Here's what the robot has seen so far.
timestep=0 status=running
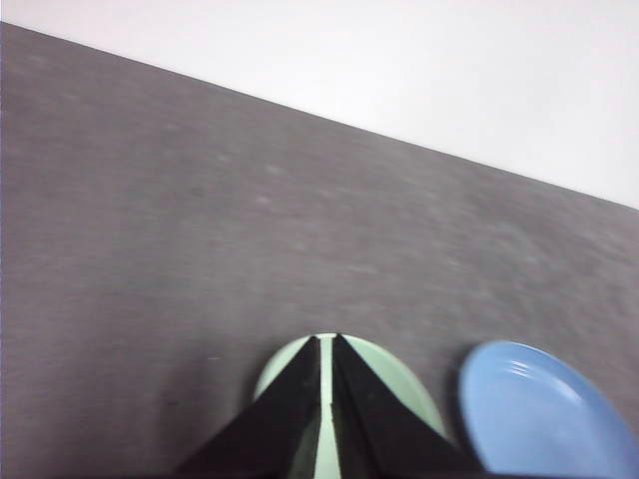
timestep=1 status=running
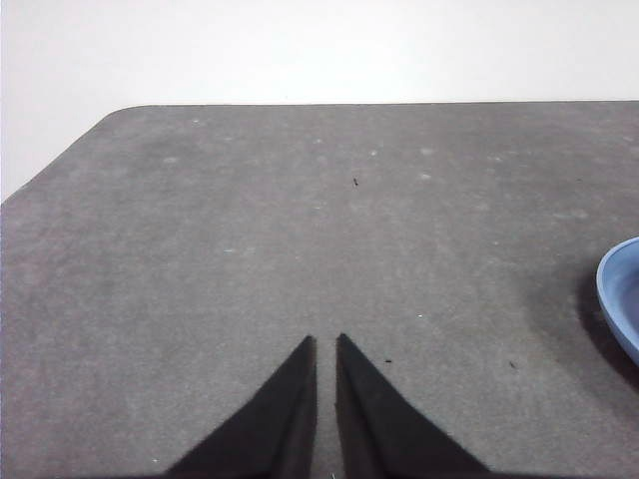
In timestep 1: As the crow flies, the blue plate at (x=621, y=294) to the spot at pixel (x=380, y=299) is 16.4 cm.
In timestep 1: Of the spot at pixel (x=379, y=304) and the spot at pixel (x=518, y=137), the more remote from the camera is the spot at pixel (x=518, y=137).
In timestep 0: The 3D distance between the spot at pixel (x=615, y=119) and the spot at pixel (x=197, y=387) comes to 90.9 cm.
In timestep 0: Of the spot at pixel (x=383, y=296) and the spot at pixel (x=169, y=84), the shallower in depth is the spot at pixel (x=383, y=296).
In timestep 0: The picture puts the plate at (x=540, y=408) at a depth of 45.2 cm.
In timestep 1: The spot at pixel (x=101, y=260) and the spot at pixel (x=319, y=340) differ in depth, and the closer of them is the spot at pixel (x=319, y=340).
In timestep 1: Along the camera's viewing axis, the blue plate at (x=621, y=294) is 31.3 cm out.
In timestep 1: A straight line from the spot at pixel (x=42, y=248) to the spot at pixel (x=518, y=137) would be 54.3 cm long.
